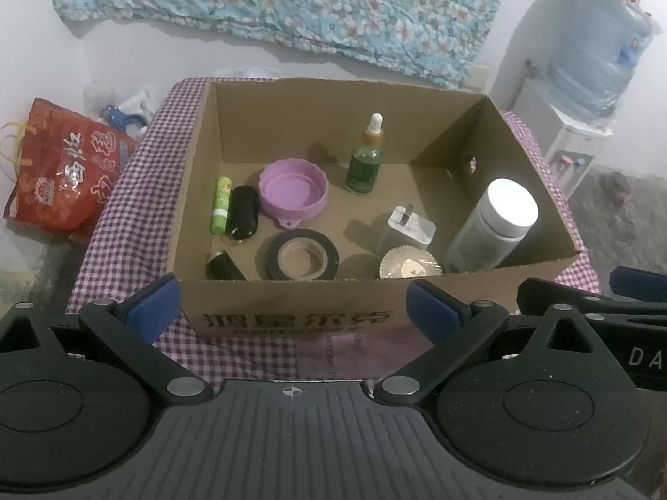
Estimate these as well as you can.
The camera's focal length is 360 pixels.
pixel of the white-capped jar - (494,224)
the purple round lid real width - 7.7 cm
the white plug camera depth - 30.9 cm
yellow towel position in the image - Can't see any yellow towel
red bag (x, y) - (59,171)
